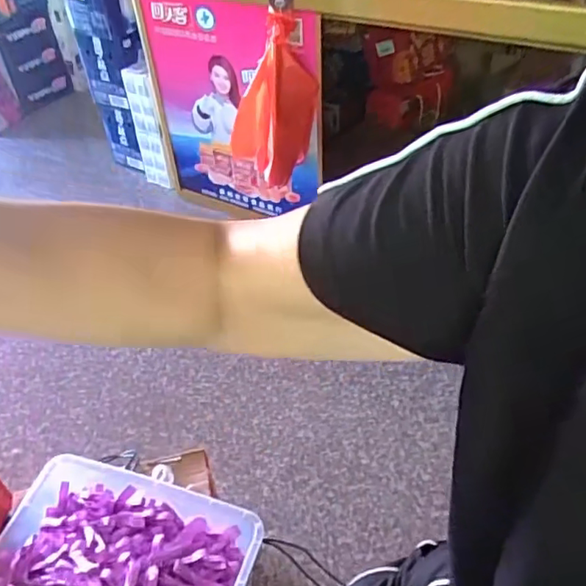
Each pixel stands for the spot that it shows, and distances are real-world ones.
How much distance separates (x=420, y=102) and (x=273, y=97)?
83.4 centimetres

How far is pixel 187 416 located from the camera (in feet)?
4.08

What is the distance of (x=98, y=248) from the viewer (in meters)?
0.27

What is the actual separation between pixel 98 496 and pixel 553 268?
66.1 centimetres

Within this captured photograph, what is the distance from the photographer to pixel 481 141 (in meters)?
0.22

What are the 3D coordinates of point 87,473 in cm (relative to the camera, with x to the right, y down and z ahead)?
(-27.1, 23.8, 73.2)

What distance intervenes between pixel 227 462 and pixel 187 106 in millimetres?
1127

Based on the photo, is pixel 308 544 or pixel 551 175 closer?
pixel 551 175

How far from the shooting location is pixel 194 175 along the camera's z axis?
1813mm

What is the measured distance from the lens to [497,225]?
22.0 centimetres

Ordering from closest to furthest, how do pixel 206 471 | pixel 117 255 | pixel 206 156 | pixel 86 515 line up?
pixel 117 255
pixel 86 515
pixel 206 471
pixel 206 156

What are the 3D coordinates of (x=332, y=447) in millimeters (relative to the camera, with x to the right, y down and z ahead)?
(83, 326, 1191)

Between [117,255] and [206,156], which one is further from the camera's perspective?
[206,156]

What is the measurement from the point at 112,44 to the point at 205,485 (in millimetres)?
1506

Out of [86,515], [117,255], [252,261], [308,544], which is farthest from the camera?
[308,544]

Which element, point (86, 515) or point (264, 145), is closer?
point (86, 515)

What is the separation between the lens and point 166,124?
5.912ft

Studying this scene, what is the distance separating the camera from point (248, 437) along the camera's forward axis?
4.004 feet

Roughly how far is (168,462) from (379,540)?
442 mm

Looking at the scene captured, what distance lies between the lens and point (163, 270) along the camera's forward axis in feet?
0.97

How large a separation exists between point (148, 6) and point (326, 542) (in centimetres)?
141.3

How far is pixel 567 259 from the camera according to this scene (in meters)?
0.20

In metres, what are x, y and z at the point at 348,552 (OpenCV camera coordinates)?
(0.099, 0.470, 1.030)
